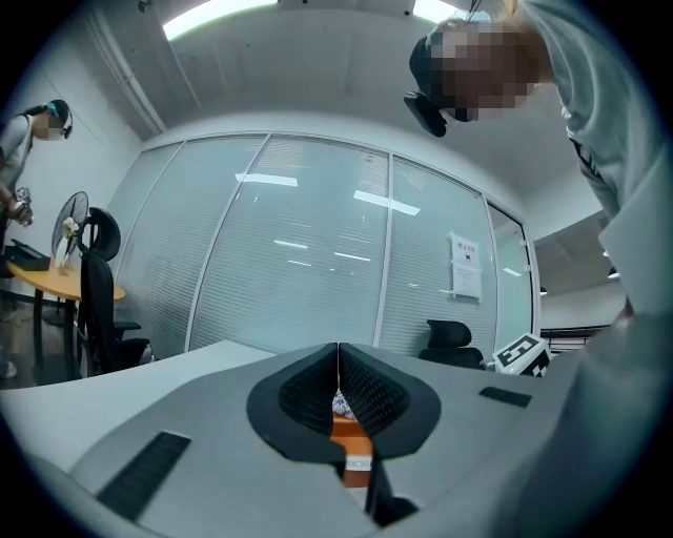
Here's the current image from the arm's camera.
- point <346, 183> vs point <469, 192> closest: point <346, 183>
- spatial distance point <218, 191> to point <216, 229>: 0.39 m
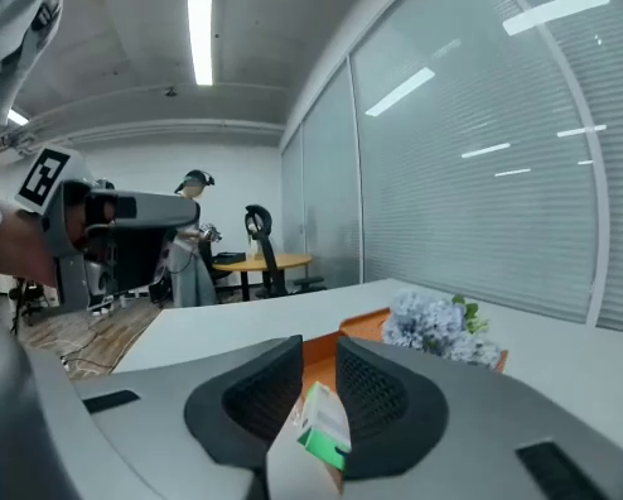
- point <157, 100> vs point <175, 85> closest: point <175, 85>
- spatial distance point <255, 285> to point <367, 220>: 3.87 m
